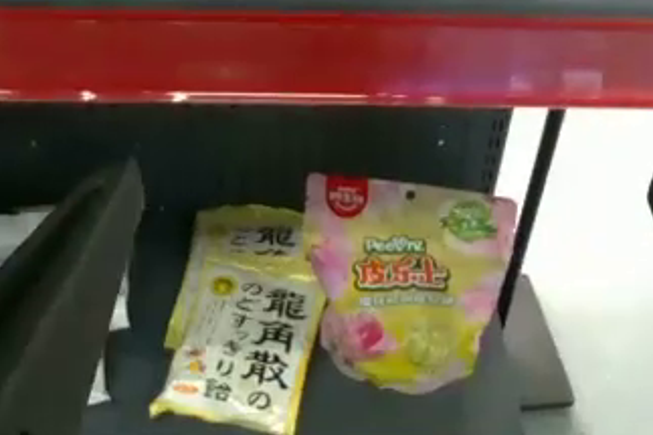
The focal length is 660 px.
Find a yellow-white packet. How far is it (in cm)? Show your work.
Location: (237, 369)
Edge pixels: (187, 335), (307, 362)
Span in pixels = √((307 − 187)² + (362 − 335)²) = 123 px
Real span ≈ 11.7 cm
Depth = focal length × real span ÷ span in pixels = 660 × 11.7 ÷ 123 = 62.8 cm
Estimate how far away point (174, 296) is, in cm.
69.5
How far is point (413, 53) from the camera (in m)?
0.289
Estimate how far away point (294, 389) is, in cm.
60.4
